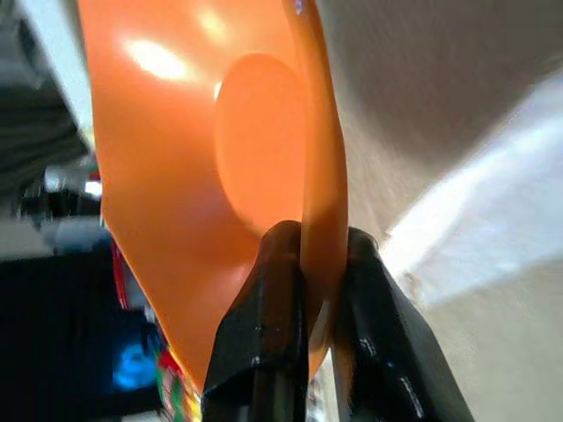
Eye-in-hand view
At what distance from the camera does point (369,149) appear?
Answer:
178 millimeters
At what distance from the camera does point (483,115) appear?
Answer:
112 millimeters
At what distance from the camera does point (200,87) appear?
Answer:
194 millimeters
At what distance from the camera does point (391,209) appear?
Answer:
168 millimeters
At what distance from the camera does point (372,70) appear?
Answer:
167 millimeters
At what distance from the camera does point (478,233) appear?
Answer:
120 millimeters
